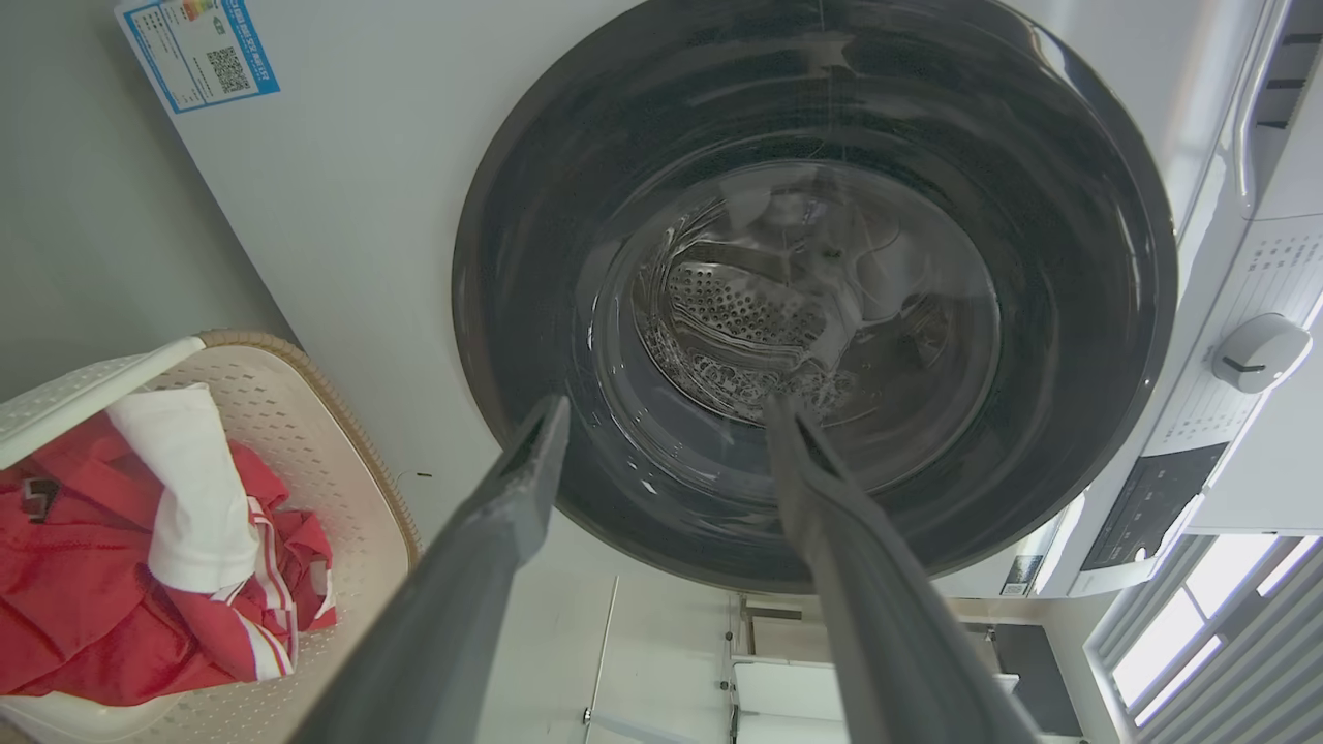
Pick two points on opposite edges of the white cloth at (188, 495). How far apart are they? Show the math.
Actual span ≈ 13.8 cm
Endpoints: (161, 390), (213, 592)
Apparent span = √((213 - 161)² + (592 - 390)²) = 209 px
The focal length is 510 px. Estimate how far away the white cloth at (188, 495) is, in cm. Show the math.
Distance from the camera = focal length · actual span / apparent span = 510 · 13.8 / 209 = 33.7 cm
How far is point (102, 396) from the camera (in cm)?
24.5
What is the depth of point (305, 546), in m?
0.427
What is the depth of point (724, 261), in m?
0.388
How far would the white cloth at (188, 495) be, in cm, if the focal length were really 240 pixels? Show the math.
Distance from the camera = focal length · actual span / apparent span = 240 · 13.8 / 209 = 15.8 cm
